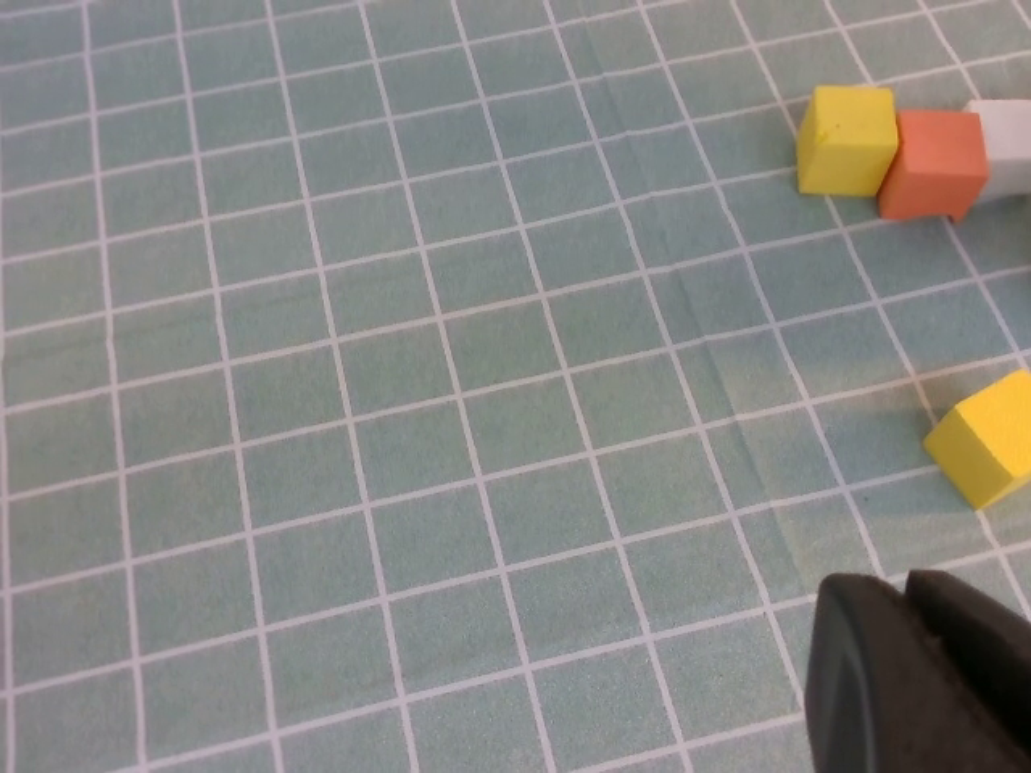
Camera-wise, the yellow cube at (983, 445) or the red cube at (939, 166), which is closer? the yellow cube
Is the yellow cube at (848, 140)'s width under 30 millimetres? no
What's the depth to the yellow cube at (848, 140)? 436 millimetres
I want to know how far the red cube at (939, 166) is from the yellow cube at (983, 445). 132 millimetres
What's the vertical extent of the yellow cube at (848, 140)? 38 millimetres
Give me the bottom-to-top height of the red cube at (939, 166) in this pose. 38 millimetres
